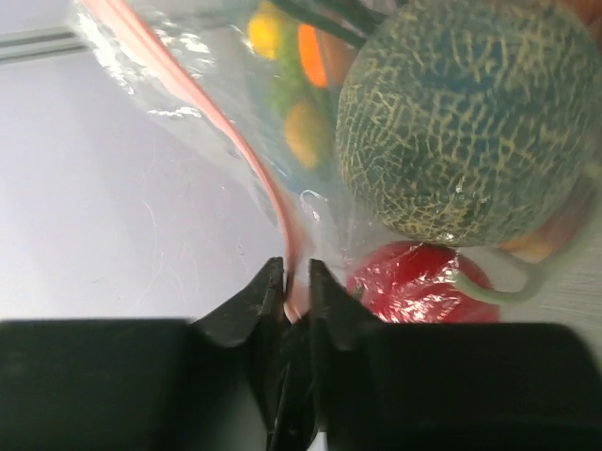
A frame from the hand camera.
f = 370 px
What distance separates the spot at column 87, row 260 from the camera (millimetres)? Close to 603 mm.
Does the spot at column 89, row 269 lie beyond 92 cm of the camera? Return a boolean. false
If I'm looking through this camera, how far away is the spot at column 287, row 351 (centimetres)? Roughly 15 cm from the viewpoint.
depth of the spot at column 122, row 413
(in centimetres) It's 3 cm away.
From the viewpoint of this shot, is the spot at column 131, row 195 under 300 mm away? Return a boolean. false
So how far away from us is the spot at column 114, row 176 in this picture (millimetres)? The depth is 621 mm.
